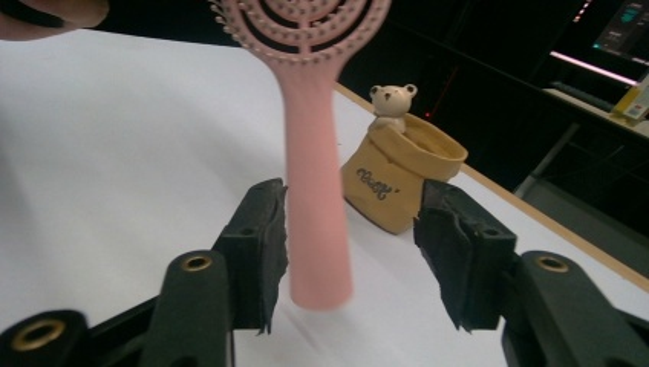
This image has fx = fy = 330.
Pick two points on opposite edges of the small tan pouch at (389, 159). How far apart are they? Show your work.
Real size ≈ 9.7 cm
Edge pixels: (350, 204), (423, 120)
Size in the image = sqrt((423 - 350)^2 + (204 - 120)^2) = 111 px
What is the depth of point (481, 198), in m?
0.40
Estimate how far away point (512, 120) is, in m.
1.56
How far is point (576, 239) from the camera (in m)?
0.43
